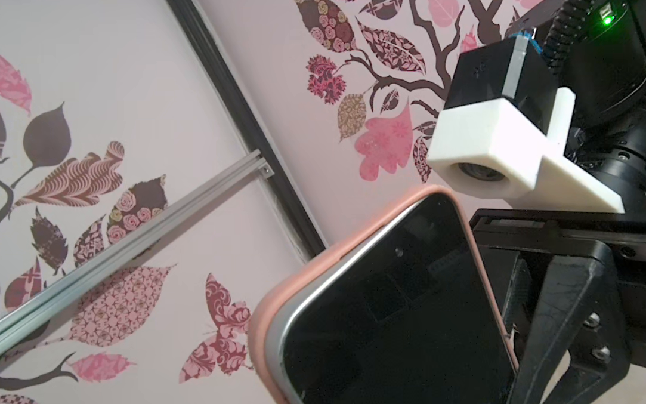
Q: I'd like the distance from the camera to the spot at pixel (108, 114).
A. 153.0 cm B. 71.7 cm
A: B
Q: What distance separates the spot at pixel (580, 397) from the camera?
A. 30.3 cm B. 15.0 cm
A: B
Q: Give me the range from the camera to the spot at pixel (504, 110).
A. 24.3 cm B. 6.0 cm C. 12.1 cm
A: C
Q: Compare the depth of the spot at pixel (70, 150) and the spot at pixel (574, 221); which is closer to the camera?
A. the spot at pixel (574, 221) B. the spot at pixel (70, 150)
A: A
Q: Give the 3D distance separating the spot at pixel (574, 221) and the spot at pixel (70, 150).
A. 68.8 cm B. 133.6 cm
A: A
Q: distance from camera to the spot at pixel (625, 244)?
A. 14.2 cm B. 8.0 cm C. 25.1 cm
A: A
